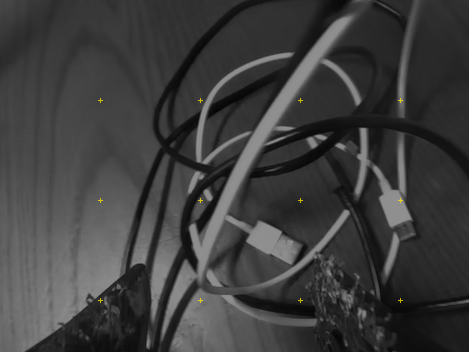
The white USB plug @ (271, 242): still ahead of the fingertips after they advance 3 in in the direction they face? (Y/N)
N
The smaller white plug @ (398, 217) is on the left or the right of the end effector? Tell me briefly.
From what I can see, right.
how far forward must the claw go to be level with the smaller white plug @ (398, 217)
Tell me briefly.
Close to 2.4 in.
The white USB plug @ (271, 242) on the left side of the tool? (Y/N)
N
